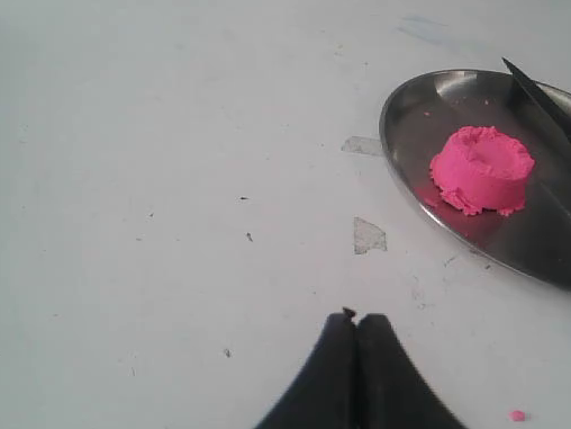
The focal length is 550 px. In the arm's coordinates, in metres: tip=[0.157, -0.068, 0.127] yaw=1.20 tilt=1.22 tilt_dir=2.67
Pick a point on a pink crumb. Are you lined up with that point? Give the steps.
Pink crumb: pixel (515, 414)
Going straight down, the gripper lands: below the picture
Gap right in the picture: about 0.115 m
Gap up in the picture: about 0.067 m
Picture right, in the arm's axes = (cos(yaw), sin(yaw)) = (cos(1.20), sin(1.20)) = (0.362, 0.932)
Picture up, in the arm's axes = (-sin(yaw), cos(yaw)) = (-0.932, 0.362)
Move = gap right * picture right + gap up * picture up = 0.115 * (0.362, 0.932) + 0.067 * (-0.932, 0.362) = (-0.021, 0.131) m
New position = tip + move = (0.157, -0.068) + (-0.021, 0.131) = (0.136, 0.063) m
Length of the move = sqrt((-0.021)^2 + 0.131^2) = 0.133 m
Lined up (within 0.02 m)? 0.133 >= 0.02, so no
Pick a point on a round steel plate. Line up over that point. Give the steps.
Round steel plate: pixel (408, 97)
Going straight down, the gripper lands: below the picture
Gap right in the picture: about 0.079 m
Gap up in the picture: about 0.333 m
Picture right, in the arm's axes = (cos(yaw), sin(yaw)) = (cos(1.20), sin(1.20)) = (0.362, 0.932)
Picture up, in the arm's axes = (-sin(yaw), cos(yaw)) = (-0.932, 0.362)
Move = gap right * picture right + gap up * picture up = 0.079 * (0.362, 0.932) + 0.333 * (-0.932, 0.362) = (-0.282, 0.194) m
New position = tip + move = (0.157, -0.068) + (-0.282, 0.194) = (-0.125, 0.126) m
Length of the move = sqrt((-0.282)^2 + 0.194^2) = 0.342 m
Lined up before the move (within 0.02 m)? 0.342 >= 0.02, so no
